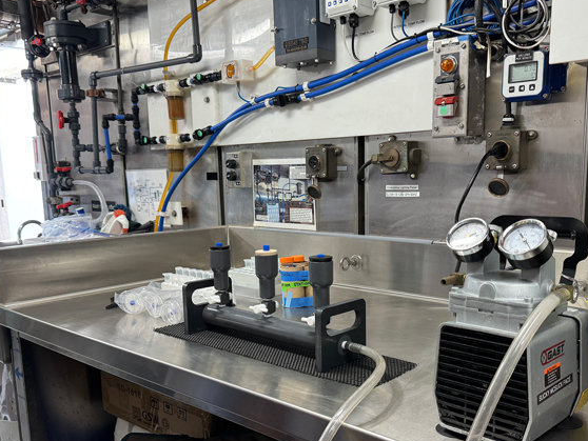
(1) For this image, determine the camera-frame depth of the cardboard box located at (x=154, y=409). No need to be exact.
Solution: About 167 cm from the camera.
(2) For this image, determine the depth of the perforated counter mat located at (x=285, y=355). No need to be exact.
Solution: About 125 cm from the camera.
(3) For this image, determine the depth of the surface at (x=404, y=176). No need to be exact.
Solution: About 185 cm from the camera.
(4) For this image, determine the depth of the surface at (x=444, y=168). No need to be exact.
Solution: About 178 cm from the camera.
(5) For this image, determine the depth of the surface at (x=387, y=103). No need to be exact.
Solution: About 184 cm from the camera.
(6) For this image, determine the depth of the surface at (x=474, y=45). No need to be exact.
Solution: About 161 cm from the camera.
